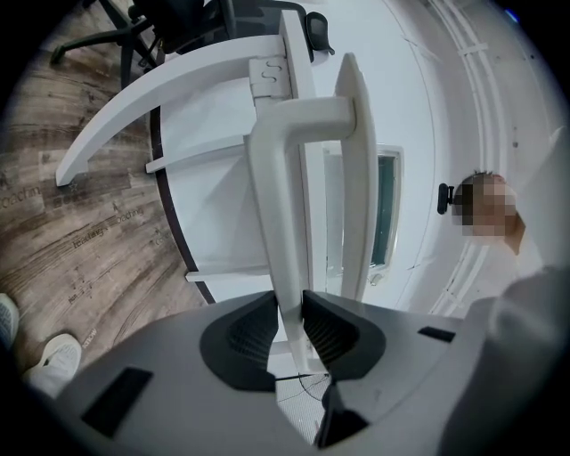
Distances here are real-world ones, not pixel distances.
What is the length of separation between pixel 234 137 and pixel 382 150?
25.12 inches

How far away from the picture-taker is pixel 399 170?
26.3 centimetres

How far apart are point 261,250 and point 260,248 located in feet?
0.064

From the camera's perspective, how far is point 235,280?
82.1 cm

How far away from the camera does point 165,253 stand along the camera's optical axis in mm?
618

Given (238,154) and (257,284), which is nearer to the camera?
(238,154)

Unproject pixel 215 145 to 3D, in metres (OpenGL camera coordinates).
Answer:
(-0.362, 0.403, -0.572)

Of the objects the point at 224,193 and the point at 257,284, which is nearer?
the point at 224,193

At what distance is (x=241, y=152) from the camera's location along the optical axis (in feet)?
1.994

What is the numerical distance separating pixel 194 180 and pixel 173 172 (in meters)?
0.148

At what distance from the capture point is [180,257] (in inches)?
28.88

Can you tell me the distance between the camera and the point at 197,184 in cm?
63.0

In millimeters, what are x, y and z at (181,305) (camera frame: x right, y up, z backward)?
(-670, -503, -640)

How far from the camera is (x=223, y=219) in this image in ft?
2.348

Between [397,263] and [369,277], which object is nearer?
[369,277]

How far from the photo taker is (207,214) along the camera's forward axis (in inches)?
27.28

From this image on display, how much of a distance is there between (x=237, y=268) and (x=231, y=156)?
670 millimetres

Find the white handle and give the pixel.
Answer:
[272,200]
